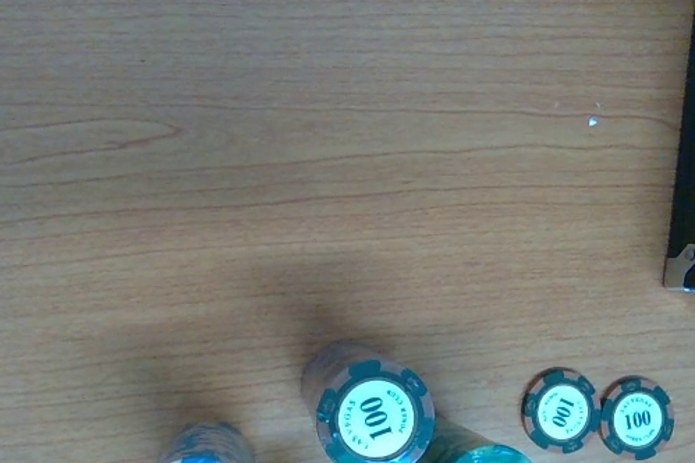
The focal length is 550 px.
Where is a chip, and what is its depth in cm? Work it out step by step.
Pixel: (560, 403)
Endpoints: (561, 368), (561, 452)
Span in pixels = 452 - 368 = 84 px
Physical span ≈ 4.0 cm
Distance from the camera = focal length * physical span / span in pixels = 550 * 4.0 / 84 = 26.2 cm
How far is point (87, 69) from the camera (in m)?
0.235
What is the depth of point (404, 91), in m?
0.254
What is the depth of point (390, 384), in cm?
18.2
